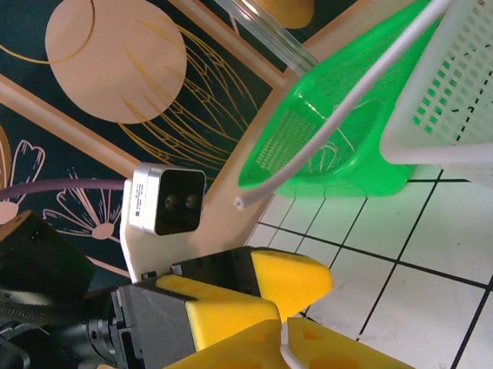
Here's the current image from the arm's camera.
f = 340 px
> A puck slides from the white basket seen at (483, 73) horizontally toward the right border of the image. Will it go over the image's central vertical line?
no
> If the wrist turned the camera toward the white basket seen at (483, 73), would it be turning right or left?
right
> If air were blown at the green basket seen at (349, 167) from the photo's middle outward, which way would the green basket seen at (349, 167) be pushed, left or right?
right
